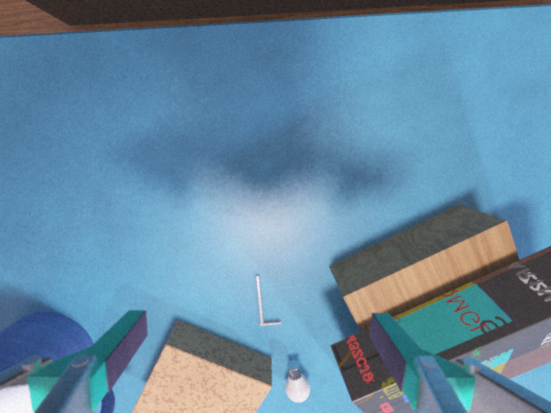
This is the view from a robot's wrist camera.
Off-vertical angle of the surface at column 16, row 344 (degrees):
2 degrees
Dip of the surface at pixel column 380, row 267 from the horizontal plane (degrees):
90 degrees
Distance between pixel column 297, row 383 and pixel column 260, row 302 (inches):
3 inches
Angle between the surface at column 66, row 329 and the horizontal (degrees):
85 degrees
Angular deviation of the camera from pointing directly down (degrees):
14 degrees
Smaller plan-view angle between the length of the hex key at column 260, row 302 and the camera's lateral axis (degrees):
86 degrees
